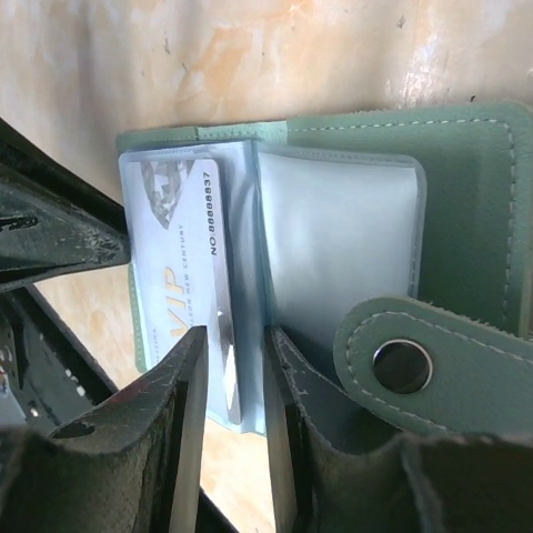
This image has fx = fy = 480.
Operator: To grab the VIP card @ (183, 255), should the gripper move toward the right or left side of the image?
Robot: Left
Operator: Because of the card holder @ (465, 189), which side of the frame is the risky lane, left or right?
Robot: Right
